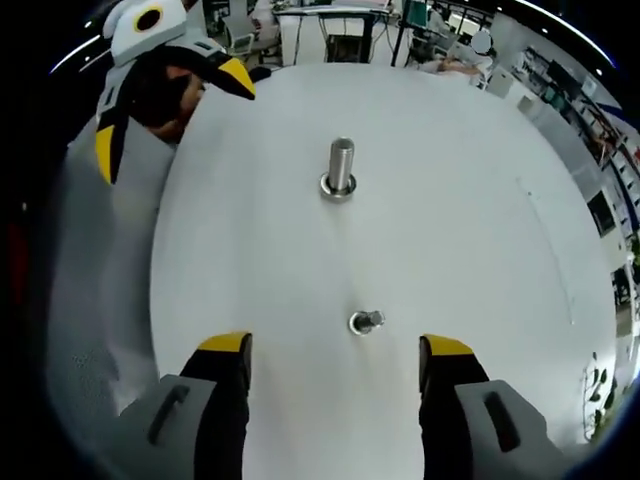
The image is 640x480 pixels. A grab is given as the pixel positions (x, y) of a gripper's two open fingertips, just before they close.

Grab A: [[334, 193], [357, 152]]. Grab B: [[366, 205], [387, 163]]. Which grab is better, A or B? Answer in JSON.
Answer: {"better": "A", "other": "misses"}

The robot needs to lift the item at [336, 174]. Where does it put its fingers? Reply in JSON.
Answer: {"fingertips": [[318, 167], [362, 173]]}

